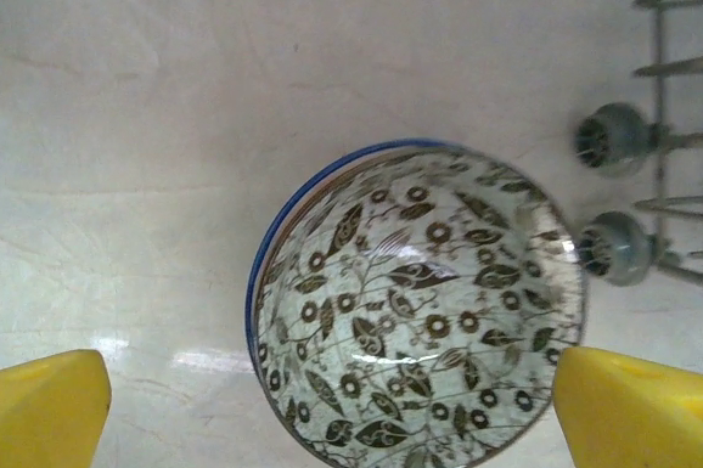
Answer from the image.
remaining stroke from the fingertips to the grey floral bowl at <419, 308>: 3.8 inches
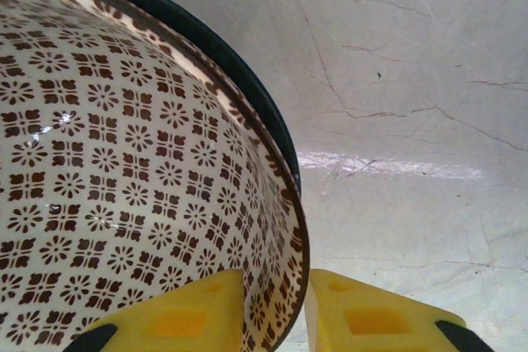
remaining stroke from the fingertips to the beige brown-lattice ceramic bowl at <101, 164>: 1.8 inches
